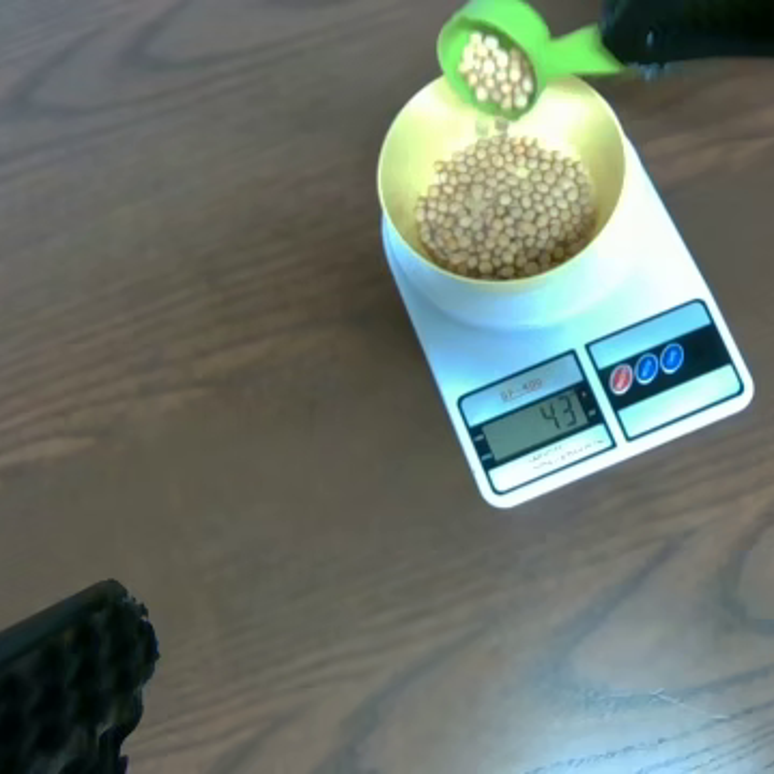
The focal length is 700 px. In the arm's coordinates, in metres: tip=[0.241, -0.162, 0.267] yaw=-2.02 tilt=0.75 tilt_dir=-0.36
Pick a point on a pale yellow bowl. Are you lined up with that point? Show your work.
Pale yellow bowl: at (570, 121)
Going straight down, the gripper lands at: (521, 607)
Offset right in the picture ≈ 0.028 m
Offset up in the picture ≈ 0.236 m
Picture right, in the arm's axes = (cos(yaw), sin(yaw)) = (cos(-2.02), sin(-2.02)) = (-0.434, -0.901)
Picture up, in the arm's axes = (-sin(yaw), cos(yaw)) = (0.901, -0.434)
Move = offset right × picture right + offset up × picture up = 0.028 × (-0.434, -0.901) + 0.236 × (0.901, -0.434) = (0.200, -0.128) m
Goal = tip + move = (0.241, -0.162) + (0.200, -0.128) = (0.441, -0.290) m
Length of the move = √(0.200² + (-0.128)²) = 0.237 m
Lined up (within 0.02 m)? 0.237 ≥ 0.02, so no
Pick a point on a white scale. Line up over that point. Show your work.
White scale: at (579, 390)
Going straight down, the gripper lands at: (521, 607)
Offset right in the picture ≈ 0.031 m
Offset up in the picture ≈ 0.108 m
Picture right, in the arm's axes = (cos(yaw), sin(yaw)) = (cos(-2.02), sin(-2.02)) = (-0.434, -0.901)
Picture up, in the arm's axes = (-sin(yaw), cos(yaw)) = (0.901, -0.434)
Move = offset right × picture right + offset up × picture up = 0.031 × (-0.434, -0.901) + 0.108 × (0.901, -0.434) = (0.084, -0.075) m
Goal = tip + move = (0.241, -0.162) + (0.084, -0.075) = (0.325, -0.237) m
Length of the move = √(0.084² + (-0.075)²) = 0.113 m
Lined up before the move (within 0.02 m)? 0.113 ≥ 0.02, so no
